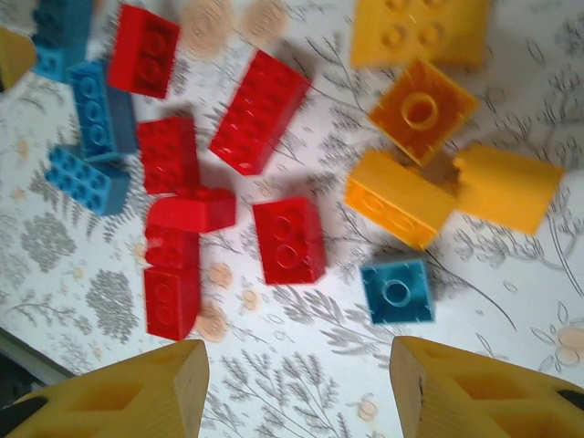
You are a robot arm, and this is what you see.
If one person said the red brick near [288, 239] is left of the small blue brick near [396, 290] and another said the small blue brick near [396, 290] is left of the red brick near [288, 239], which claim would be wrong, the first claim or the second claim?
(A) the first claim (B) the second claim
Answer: (B) the second claim
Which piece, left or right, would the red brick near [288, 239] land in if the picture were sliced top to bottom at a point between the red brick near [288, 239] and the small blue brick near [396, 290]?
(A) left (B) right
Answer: (A) left
